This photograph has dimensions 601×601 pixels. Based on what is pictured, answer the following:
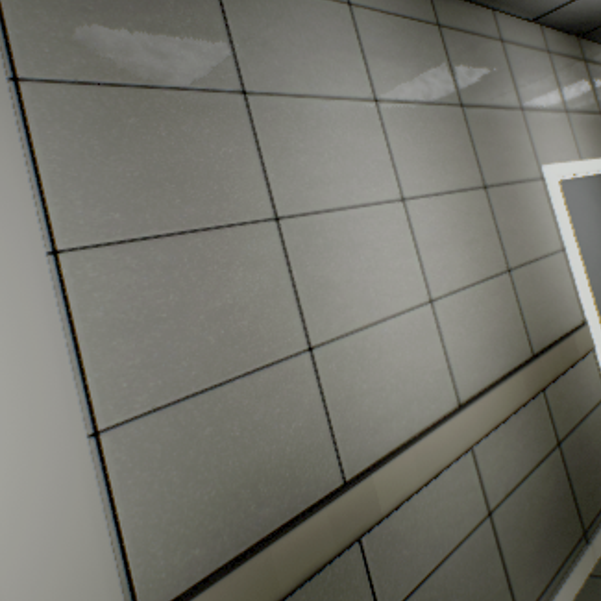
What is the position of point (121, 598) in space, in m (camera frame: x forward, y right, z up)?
(1.58, -0.44, -0.72)

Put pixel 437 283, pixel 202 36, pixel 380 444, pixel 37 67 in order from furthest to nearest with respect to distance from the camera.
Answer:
pixel 437 283
pixel 380 444
pixel 202 36
pixel 37 67

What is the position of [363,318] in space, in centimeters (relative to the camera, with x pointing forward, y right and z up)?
(239, 26, -6)

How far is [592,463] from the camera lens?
3574mm

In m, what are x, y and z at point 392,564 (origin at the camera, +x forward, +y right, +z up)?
(2.30, 0.34, -0.95)

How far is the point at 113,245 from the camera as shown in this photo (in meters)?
1.71

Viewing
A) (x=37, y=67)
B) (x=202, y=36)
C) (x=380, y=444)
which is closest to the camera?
(x=37, y=67)

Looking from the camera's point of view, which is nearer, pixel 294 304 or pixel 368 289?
pixel 294 304

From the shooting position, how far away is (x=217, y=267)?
1944mm

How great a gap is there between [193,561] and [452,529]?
1.25 metres

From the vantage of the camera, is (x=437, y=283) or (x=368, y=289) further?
(x=437, y=283)

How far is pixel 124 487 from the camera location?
65.0 inches

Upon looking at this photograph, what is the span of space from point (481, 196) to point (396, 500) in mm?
1735

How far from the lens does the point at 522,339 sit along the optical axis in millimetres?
3256

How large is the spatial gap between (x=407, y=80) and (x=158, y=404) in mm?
2066

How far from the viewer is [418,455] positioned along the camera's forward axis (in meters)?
2.41

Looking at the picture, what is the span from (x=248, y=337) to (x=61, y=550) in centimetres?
78

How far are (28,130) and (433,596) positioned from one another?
2188 mm

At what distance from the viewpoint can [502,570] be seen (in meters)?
2.77

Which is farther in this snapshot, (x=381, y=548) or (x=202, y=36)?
(x=381, y=548)

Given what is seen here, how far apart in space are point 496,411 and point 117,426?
186cm

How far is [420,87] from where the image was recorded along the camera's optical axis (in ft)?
9.76

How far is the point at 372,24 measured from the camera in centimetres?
277
